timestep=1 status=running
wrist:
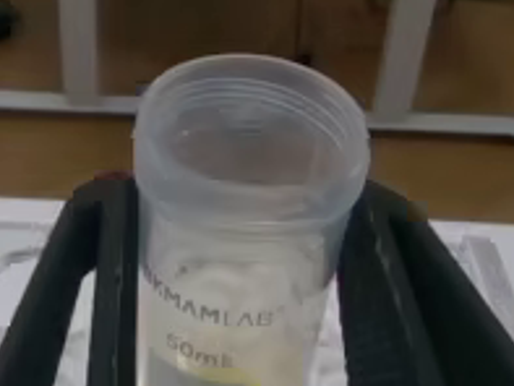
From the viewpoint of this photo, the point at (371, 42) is 7 feet away.
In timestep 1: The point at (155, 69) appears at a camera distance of 6 feet.
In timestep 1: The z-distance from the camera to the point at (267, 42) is 7 feet.
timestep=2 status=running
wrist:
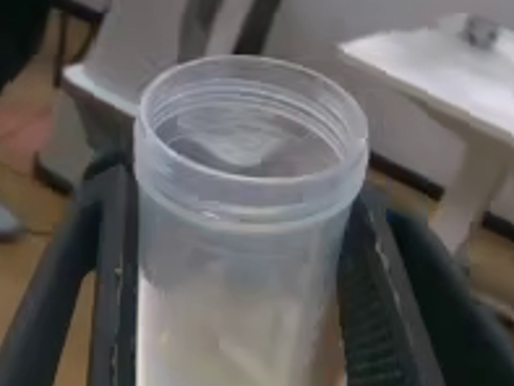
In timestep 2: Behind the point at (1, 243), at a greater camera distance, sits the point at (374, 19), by 4 feet.
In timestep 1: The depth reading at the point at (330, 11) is 7 feet.
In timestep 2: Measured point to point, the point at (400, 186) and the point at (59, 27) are 5 feet apart.
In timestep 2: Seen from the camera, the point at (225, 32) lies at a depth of 7 feet.
